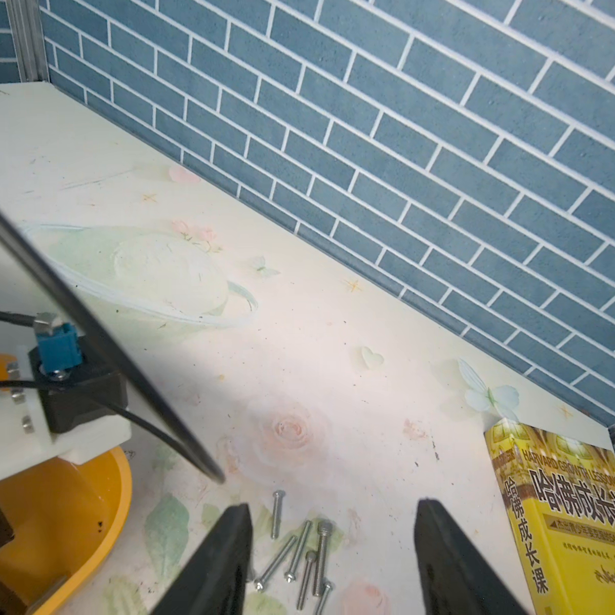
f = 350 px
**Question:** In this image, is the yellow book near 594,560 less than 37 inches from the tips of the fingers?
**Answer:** yes

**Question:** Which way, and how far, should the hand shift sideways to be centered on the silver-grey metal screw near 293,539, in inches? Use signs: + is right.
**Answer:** -1.1

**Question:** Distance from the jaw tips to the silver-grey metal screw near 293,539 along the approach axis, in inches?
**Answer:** 4.7

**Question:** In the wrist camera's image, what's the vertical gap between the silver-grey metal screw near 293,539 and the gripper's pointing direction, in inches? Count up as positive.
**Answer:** -7.7

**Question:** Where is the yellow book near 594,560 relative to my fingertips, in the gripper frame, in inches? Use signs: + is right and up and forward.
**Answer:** [10.4, -10.3, 5.7]

